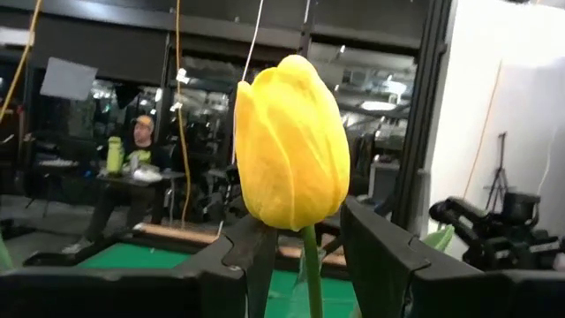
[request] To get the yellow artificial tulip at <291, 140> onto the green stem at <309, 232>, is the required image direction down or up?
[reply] Down.
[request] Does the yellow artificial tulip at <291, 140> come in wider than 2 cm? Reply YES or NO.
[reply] YES.
